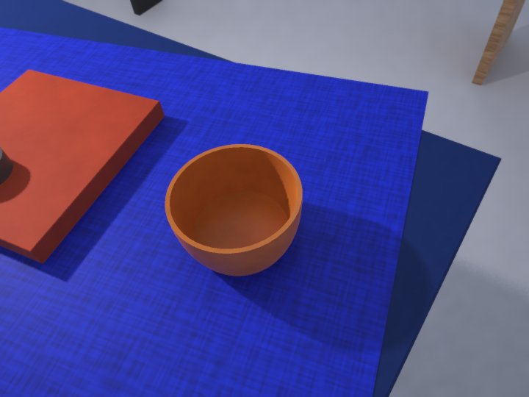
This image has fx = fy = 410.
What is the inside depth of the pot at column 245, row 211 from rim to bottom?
47 mm
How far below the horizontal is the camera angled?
52 deg
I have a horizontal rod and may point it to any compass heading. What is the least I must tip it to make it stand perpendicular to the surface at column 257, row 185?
18 deg
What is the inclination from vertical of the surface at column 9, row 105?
90 deg
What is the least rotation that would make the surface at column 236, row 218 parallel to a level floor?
0 deg
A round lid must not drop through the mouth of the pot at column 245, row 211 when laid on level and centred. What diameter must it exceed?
94 mm
